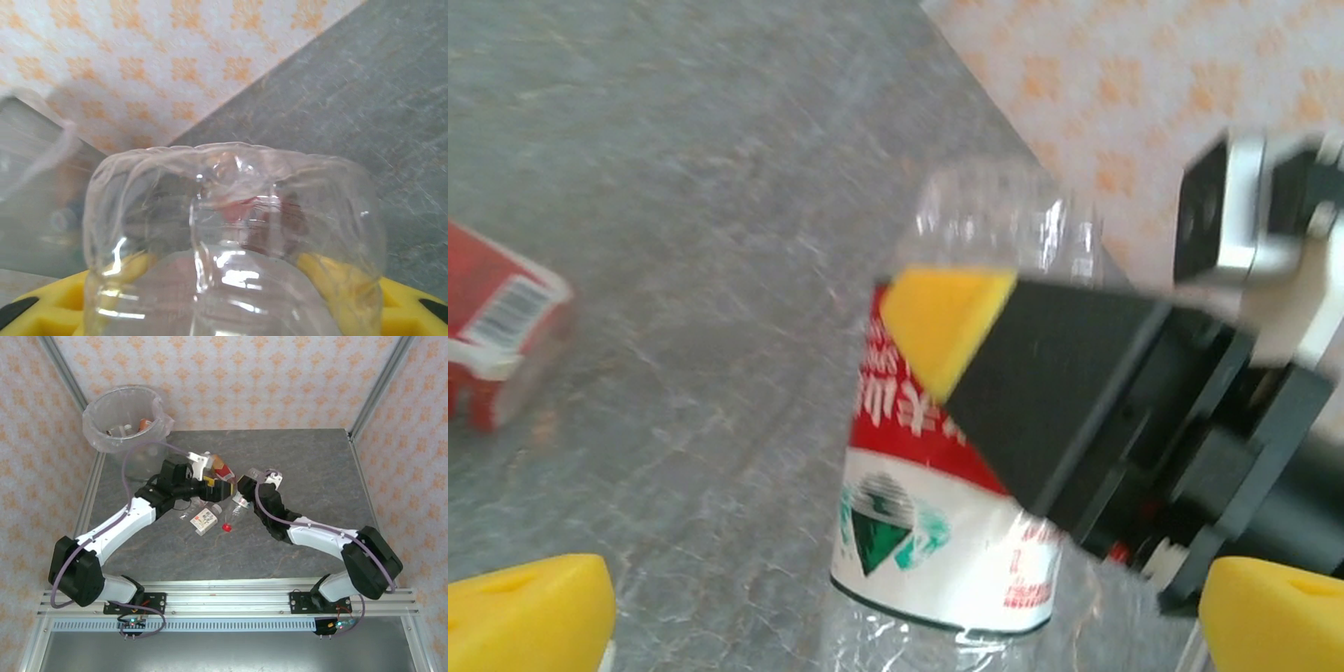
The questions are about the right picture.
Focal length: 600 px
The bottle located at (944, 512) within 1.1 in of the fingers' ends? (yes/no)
No
